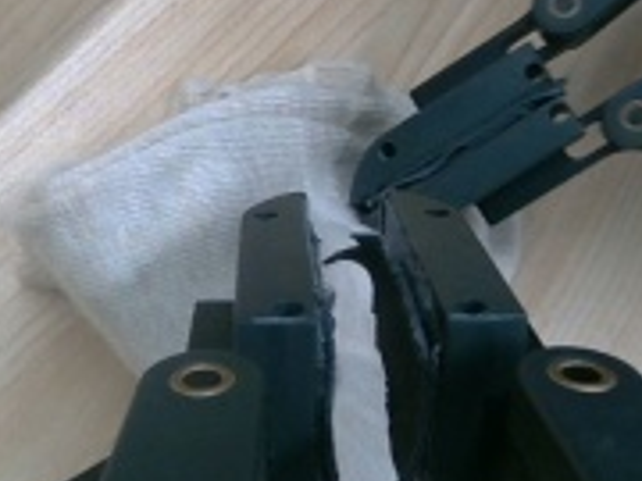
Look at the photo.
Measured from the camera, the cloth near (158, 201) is 12.5cm away.
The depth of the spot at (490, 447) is 8.1cm.
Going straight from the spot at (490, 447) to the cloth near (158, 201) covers 6.8cm.
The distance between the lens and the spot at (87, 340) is 13.8cm.
